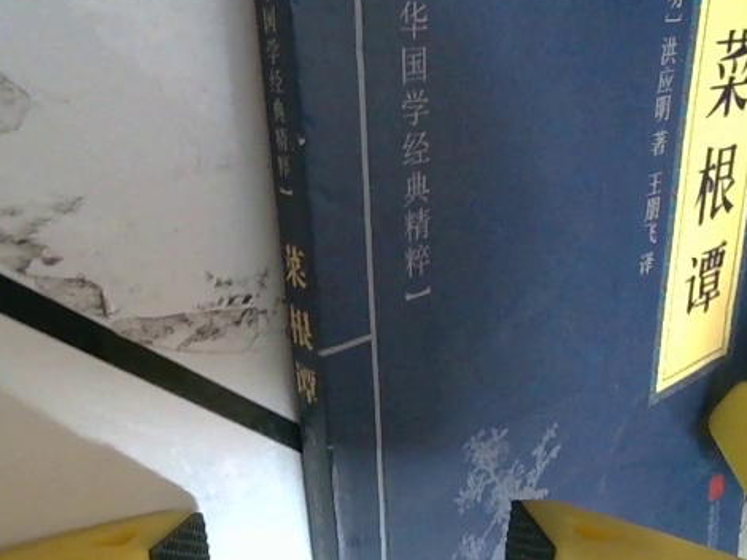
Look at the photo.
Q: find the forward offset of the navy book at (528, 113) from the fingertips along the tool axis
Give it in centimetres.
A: 2.7cm.
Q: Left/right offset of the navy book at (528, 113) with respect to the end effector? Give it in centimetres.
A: Right: 2.6cm.
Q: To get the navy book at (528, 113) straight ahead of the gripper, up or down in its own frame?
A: Up.
